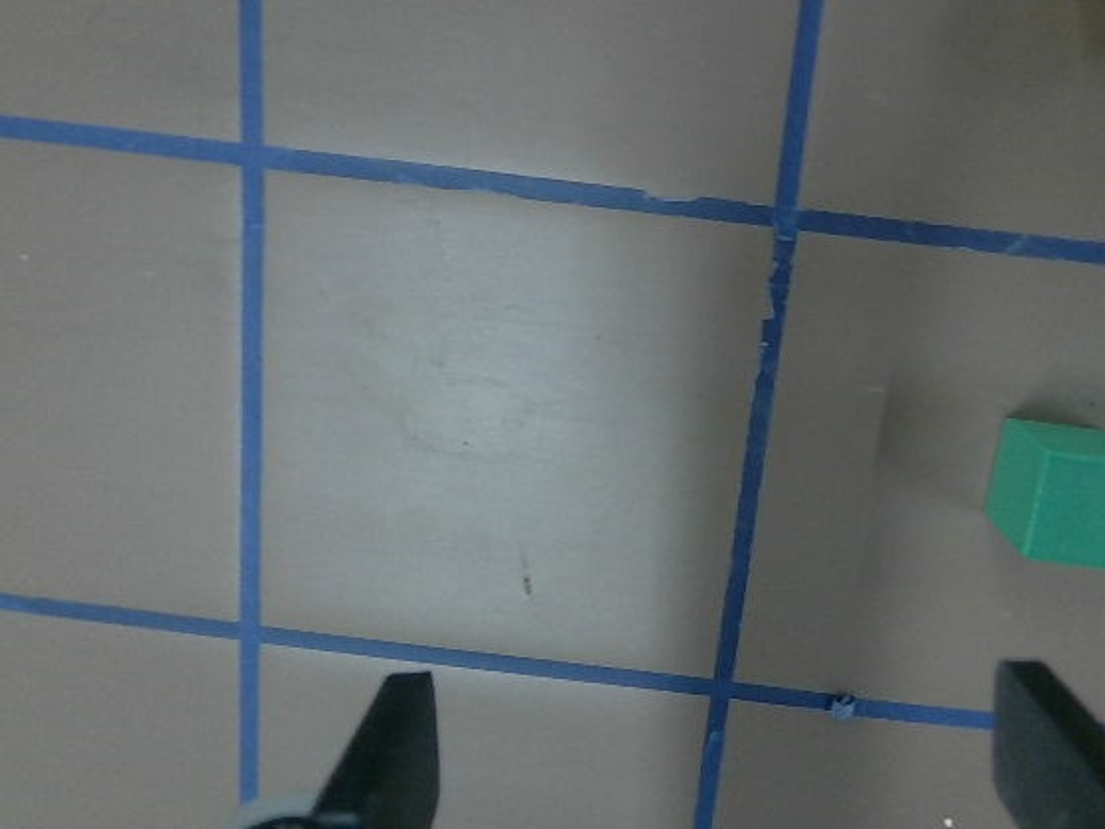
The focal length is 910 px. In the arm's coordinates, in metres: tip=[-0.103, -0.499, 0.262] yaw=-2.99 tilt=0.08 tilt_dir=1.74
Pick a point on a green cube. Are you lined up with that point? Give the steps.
Green cube: pixel (1072, 492)
Where the gripper would land: (665, 370)
Error right in the image ≈ 0.168 m
Error up in the image ≈ -0.045 m
Image right, in the arm's axes = (cos(yaw), sin(yaw)) = (cos(-2.99), sin(-2.99)) = (-0.989, -0.151)
Image up, in the arm's axes = (-sin(yaw), cos(yaw)) = (0.151, -0.989)
Move = error right × image right + error up × image up = 0.168 × (-0.989, -0.151) + (-0.045) × (0.151, -0.989) = (-0.173, 0.019) m
New position = tip + move = (-0.103, -0.499) + (-0.173, 0.019) = (-0.276, -0.480) m
Length of the move = √((-0.173)² + 0.019²) = 0.174 m
Lined up (within 0.02 m)? 0.174 ≥ 0.02, so no
